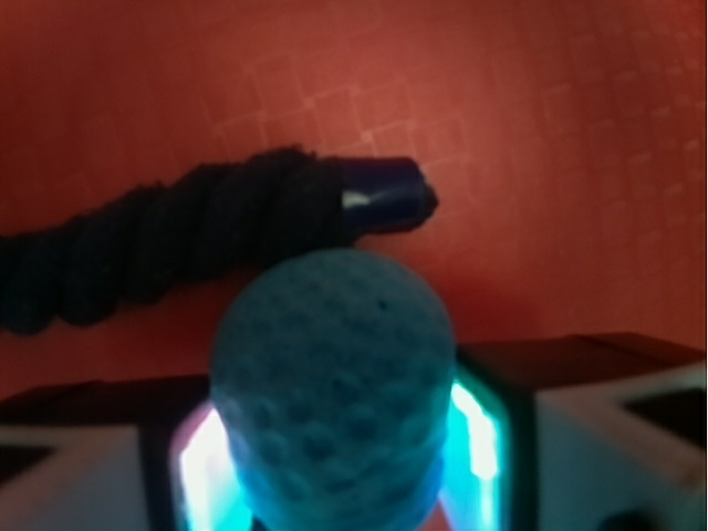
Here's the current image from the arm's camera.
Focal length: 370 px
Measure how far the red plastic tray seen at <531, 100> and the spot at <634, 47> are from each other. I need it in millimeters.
It comes to 26 mm.

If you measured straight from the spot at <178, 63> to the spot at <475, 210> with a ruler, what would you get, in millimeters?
~61 mm

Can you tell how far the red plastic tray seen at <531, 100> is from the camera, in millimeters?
Around 66 mm.

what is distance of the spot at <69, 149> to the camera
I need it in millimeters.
The camera is 65 mm from the spot at <69, 149>.

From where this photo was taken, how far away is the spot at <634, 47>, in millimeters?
I'd estimate 65 mm.

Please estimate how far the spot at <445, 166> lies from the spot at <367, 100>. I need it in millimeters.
The distance is about 19 mm.

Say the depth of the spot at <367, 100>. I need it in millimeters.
Roughly 66 mm from the viewpoint.

